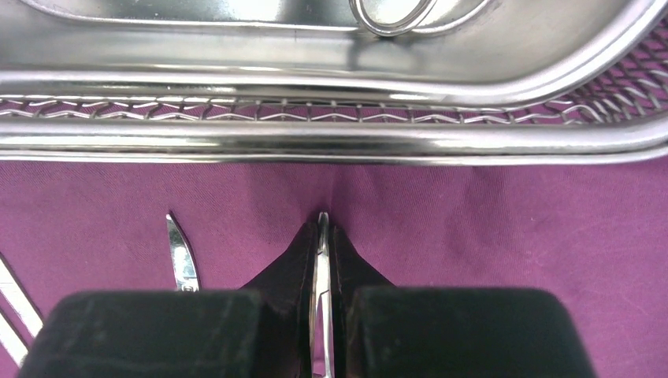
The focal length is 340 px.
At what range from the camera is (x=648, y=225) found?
0.517 ft

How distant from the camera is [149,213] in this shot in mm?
140

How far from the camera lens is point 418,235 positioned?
15.3 centimetres

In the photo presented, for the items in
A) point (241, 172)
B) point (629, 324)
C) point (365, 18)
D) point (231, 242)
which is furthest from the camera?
point (629, 324)

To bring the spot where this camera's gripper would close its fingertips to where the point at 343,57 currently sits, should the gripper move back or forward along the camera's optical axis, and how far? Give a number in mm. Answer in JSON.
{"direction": "back", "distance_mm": 48}

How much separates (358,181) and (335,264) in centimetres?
4.7

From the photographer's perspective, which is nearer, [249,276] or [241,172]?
[241,172]

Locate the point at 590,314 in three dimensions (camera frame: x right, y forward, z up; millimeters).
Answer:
(149, 192, -69)

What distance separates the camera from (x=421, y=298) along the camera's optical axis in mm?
34

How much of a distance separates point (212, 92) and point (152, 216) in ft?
0.30

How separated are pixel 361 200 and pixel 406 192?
0.062ft

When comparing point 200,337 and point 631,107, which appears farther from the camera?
point 631,107

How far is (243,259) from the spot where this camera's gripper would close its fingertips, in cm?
4.0

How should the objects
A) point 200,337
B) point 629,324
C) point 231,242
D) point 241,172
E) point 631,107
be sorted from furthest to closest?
point 629,324, point 231,242, point 241,172, point 631,107, point 200,337

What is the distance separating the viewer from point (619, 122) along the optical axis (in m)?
0.06

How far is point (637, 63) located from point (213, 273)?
163mm

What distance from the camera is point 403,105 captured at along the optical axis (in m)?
0.07

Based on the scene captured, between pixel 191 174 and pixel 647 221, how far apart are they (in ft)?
0.67

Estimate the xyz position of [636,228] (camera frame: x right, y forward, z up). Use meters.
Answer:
(0.144, 0.158, -0.017)

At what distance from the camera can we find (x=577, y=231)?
15.8 centimetres

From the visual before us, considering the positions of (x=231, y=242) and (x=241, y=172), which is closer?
(x=241, y=172)

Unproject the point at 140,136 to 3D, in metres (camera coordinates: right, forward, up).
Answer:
(-0.031, 0.055, 0.009)

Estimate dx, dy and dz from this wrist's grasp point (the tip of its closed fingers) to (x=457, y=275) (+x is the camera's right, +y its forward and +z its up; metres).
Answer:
(0.066, 0.020, -0.023)

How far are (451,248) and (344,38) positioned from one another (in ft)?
0.35

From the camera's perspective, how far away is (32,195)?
133mm

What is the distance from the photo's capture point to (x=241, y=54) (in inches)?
3.89

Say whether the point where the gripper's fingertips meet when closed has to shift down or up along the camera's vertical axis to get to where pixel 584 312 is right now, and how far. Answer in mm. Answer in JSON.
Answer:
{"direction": "down", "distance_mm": 49}
